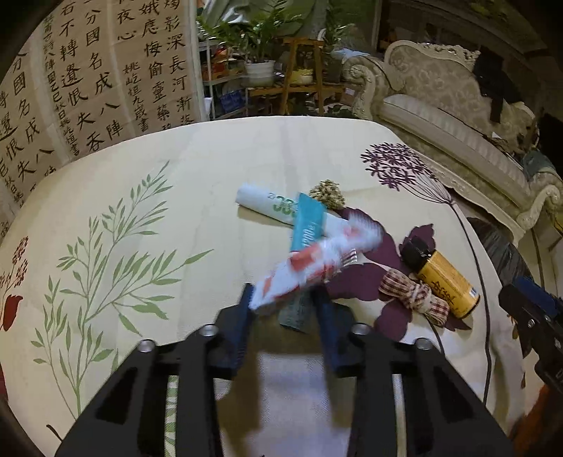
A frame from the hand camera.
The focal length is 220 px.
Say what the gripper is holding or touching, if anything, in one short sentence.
The gripper appears to be holding a blurry white and red object between its dark fingers.

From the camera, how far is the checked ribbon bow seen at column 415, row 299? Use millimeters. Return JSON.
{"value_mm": 112}

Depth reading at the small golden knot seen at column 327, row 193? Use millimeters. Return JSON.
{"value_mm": 166}

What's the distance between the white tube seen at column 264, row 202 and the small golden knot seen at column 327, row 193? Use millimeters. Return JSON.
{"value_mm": 51}

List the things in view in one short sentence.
In view are a yellow bottle with a black cap, a checked bow, a teal packet, a pale tube, a small golden knot, a blurry white and red item, potted plants and a sofa.

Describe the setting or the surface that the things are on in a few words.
A white table surface with plant designs, in a living room

